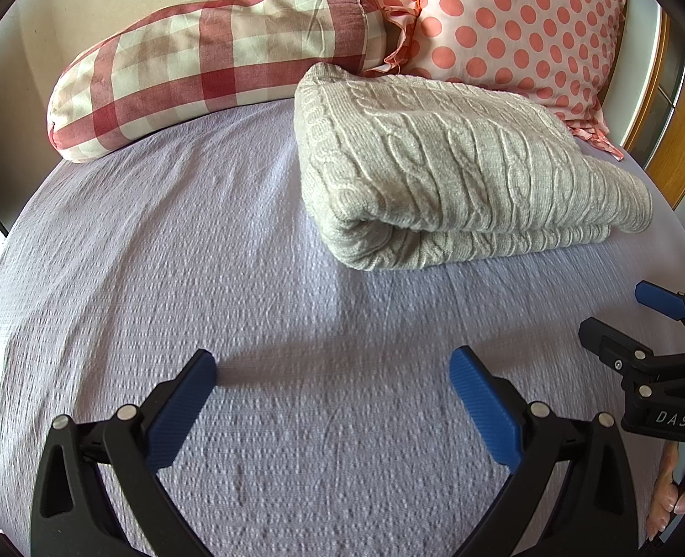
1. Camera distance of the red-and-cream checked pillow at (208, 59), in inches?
It's about 7.1 in away.
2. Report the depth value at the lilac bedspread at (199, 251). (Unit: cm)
Its depth is about 14.7 cm.
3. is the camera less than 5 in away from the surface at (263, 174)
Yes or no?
No.
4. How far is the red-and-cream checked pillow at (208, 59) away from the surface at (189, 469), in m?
Roughly 0.304 m.
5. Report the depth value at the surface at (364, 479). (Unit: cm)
The camera is 9.3 cm from the surface at (364, 479).
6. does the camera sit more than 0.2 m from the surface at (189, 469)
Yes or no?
No.
